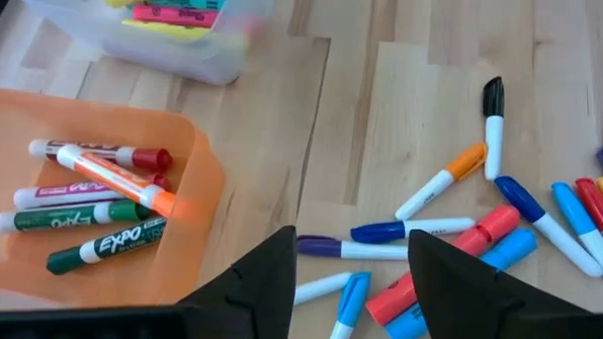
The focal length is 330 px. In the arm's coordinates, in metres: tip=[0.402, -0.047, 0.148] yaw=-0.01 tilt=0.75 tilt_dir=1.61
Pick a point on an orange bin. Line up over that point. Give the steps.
Orange bin: at (193, 203)
Where the gripper would land: (351, 284)
Offset right in the picture ≈ -0.104 m
Offset up in the picture ≈ 0.049 m
Picture right, in the arm's axes = (cos(yaw), sin(yaw)) = (cos(-0.01), sin(-0.01)) = (1.000, -0.010)
Picture up, in the arm's axes = (-sin(yaw), cos(yaw)) = (0.010, 1.000)
Move = offset right × picture right + offset up × picture up = -0.104 × (1.000, -0.010) + 0.049 × (0.010, 1.000) = (-0.104, 0.050) m
Goal = tip + move = (0.402, -0.047) + (-0.104, 0.050) = (0.298, 0.003) m
Length of the move = √((-0.104)² + 0.050²) = 0.115 m
Lined up already (within 0.02 m)? 0.115 ≥ 0.02, so no
